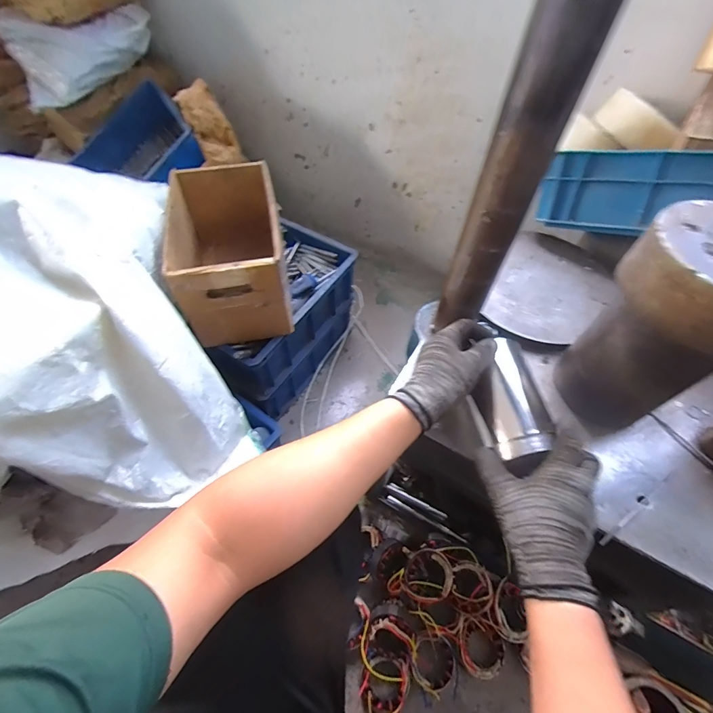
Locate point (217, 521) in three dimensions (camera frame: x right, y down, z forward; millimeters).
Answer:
(-120, 142, 325)

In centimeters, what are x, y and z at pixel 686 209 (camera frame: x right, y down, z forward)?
(33.3, -14.8, 38.2)

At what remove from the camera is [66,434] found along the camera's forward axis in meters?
0.500

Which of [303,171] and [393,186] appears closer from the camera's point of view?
[393,186]

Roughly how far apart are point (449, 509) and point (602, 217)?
63.0 centimetres

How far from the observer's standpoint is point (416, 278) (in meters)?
1.327

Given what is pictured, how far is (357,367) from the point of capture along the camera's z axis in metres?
1.085

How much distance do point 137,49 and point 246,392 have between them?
1.057 meters

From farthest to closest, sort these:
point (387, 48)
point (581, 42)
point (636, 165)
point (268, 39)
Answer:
1. point (268, 39)
2. point (387, 48)
3. point (636, 165)
4. point (581, 42)

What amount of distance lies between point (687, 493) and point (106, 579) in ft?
2.044

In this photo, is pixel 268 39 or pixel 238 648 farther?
pixel 268 39

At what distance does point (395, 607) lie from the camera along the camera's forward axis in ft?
2.242

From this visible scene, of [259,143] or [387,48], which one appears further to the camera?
[259,143]

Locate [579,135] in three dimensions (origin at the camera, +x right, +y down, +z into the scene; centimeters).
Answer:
(42.6, -42.2, 72.0)

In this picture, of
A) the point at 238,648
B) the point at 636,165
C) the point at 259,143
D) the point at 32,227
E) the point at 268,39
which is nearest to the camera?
the point at 238,648

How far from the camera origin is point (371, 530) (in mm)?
784

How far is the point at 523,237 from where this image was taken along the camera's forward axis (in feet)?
2.344

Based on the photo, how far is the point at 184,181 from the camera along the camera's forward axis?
2.586 ft

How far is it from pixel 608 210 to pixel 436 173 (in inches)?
21.45

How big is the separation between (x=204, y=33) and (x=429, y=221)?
0.819 m

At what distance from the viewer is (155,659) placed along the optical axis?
9.81 inches

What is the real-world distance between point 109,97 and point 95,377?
3.275ft

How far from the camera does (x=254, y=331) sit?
78.1cm
